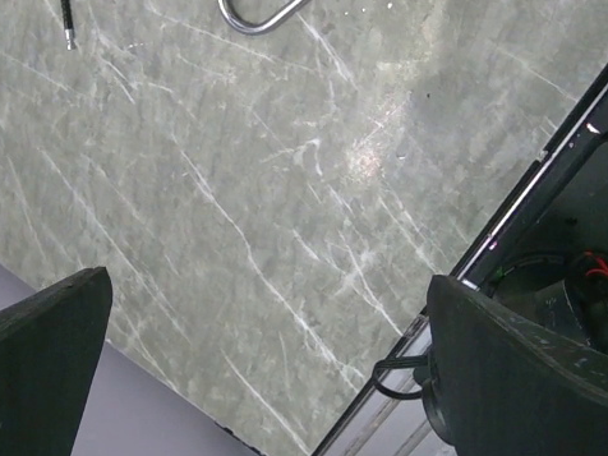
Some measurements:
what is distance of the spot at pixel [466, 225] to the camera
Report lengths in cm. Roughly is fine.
35
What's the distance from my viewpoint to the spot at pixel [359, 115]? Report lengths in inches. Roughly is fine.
14
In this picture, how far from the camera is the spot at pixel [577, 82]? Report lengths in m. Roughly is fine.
0.30
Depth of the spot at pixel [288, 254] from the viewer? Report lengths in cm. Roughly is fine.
40
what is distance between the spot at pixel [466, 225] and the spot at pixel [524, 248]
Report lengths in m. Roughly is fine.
0.04
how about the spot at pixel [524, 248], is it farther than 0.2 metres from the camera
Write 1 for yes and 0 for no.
1
